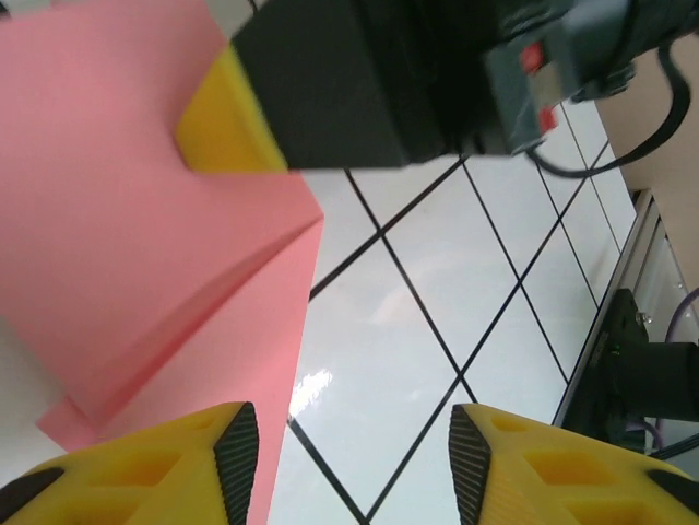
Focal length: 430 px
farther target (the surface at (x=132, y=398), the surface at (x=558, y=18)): the surface at (x=132, y=398)
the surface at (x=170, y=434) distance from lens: 7.5 centimetres
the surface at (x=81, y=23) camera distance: 15.1 centimetres
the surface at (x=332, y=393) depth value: 19.8 centimetres
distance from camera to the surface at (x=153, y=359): 15.1 centimetres
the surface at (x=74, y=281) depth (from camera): 13.9 centimetres
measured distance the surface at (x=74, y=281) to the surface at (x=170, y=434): 9.0 centimetres
